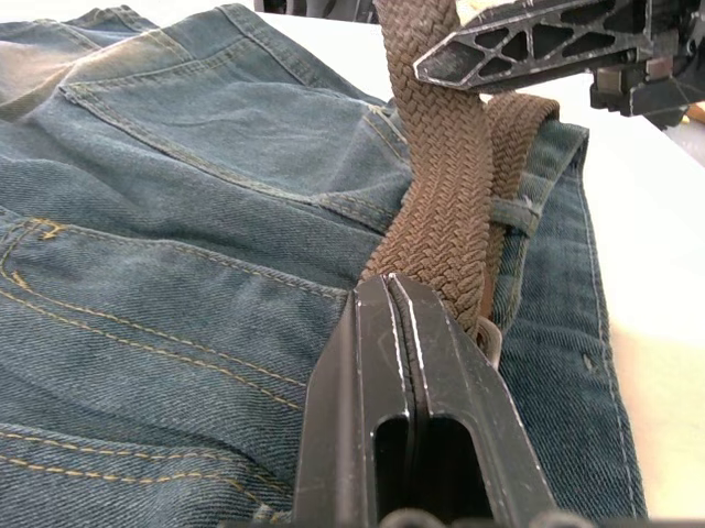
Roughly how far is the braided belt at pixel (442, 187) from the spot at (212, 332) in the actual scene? 83 millimeters.
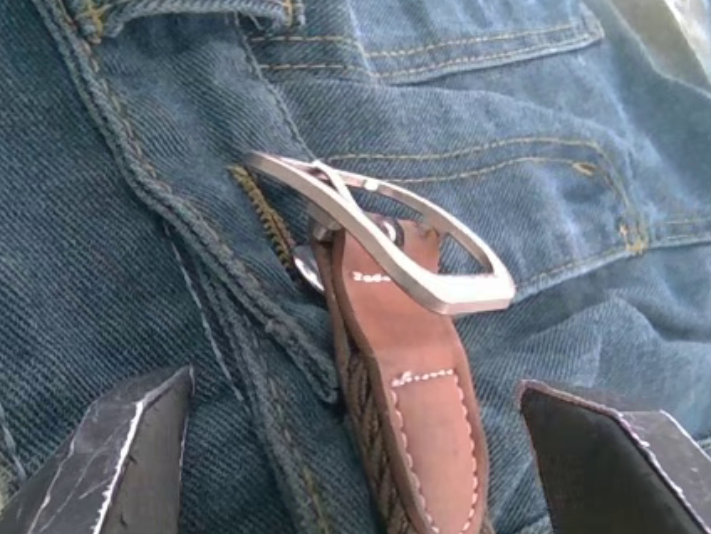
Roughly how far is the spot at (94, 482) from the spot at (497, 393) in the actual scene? 95 millimeters.
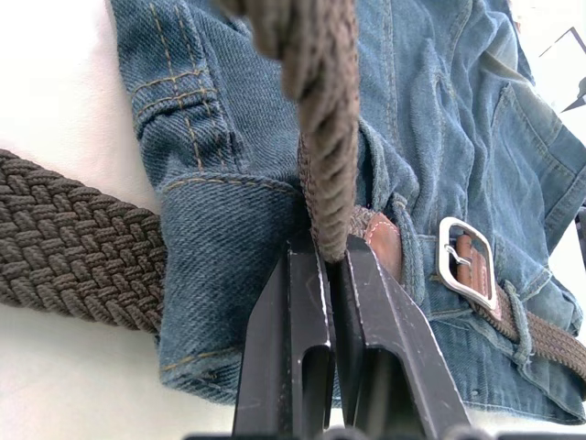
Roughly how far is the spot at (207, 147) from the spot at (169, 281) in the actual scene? 37 millimeters.
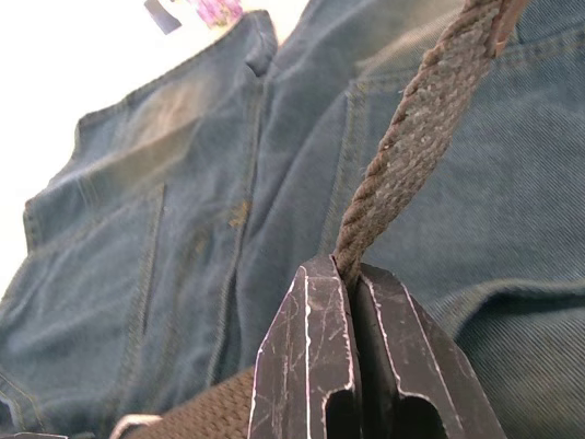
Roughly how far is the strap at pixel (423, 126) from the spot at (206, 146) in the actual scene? 277 millimeters.
